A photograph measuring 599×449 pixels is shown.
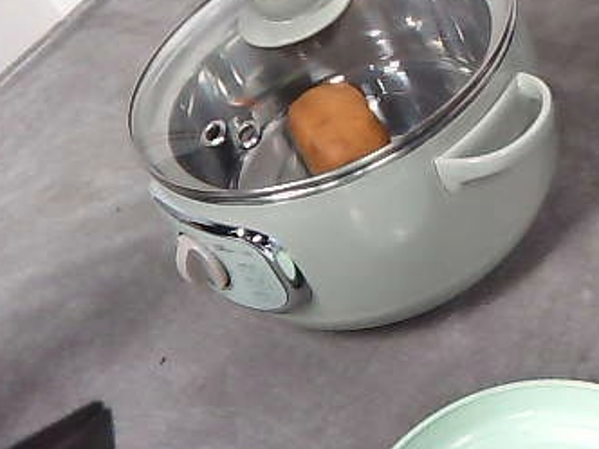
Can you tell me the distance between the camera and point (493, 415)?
410 millimetres

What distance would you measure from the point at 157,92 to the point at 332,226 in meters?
0.178

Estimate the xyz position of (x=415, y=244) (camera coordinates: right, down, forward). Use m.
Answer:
(0.061, 0.011, 0.428)

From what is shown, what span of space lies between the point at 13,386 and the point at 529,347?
1.200 feet

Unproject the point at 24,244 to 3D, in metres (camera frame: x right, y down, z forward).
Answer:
(-0.227, 0.017, 0.715)

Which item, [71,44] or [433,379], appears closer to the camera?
[433,379]

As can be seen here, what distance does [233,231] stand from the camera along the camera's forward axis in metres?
0.438

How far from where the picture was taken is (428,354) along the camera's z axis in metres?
0.474

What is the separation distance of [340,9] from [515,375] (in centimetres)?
22.4

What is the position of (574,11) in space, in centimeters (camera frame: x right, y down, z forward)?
(21.7, -16.9, 62.8)

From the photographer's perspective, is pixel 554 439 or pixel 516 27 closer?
pixel 554 439

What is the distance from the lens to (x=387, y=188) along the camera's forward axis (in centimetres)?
40.4

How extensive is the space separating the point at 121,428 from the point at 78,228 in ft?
0.719

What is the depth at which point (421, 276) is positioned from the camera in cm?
44.4

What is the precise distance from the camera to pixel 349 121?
0.491 m

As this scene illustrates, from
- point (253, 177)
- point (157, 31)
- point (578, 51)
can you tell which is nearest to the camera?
point (253, 177)

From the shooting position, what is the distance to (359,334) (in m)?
0.505

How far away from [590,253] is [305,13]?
0.218 meters

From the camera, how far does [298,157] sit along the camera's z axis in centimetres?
55.0

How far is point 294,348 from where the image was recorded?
519 mm

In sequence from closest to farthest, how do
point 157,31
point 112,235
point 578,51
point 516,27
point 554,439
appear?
point 554,439, point 516,27, point 578,51, point 112,235, point 157,31

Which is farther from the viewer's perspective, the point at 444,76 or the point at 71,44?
the point at 71,44

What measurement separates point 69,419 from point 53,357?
51.0 centimetres
